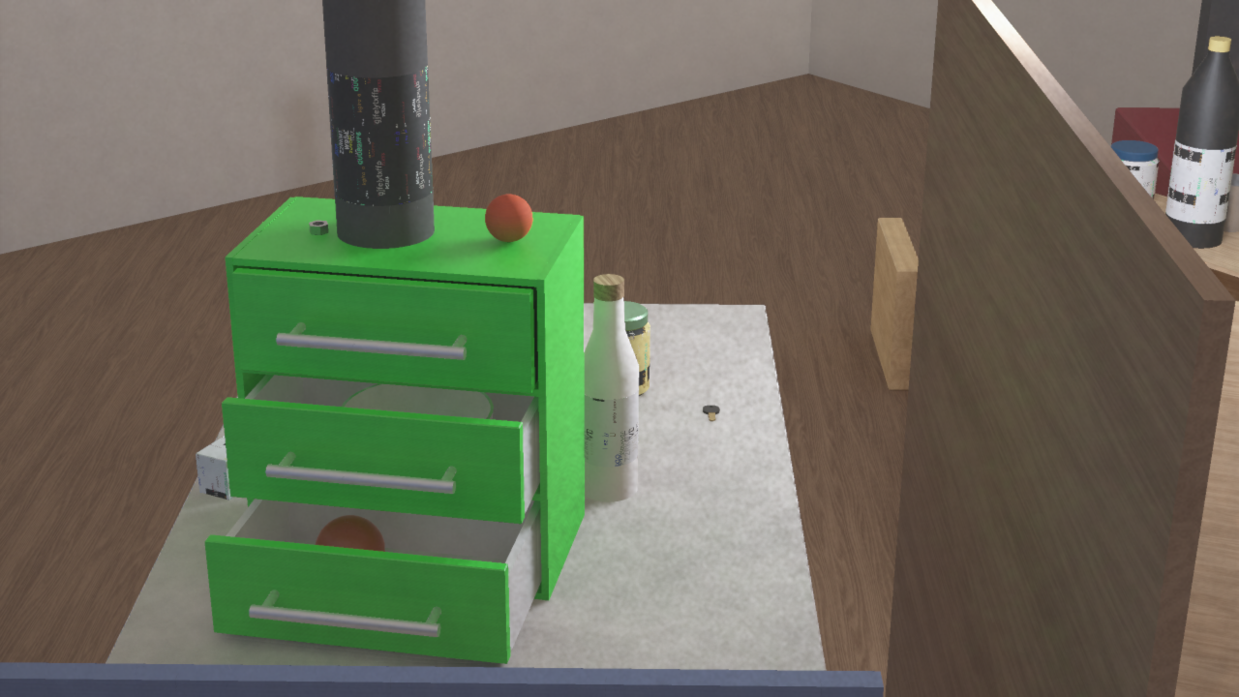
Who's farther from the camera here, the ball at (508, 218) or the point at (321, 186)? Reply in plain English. I'd go with the point at (321, 186).
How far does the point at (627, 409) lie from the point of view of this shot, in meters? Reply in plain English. Estimated at 1.77 metres.
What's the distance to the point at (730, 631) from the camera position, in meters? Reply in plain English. 1.58 metres.
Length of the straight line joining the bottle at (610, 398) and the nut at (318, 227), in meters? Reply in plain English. It comes to 0.34 metres.
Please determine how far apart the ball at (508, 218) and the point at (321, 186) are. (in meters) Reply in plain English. About 3.75 metres.
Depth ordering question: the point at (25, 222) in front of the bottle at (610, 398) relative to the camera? Nope
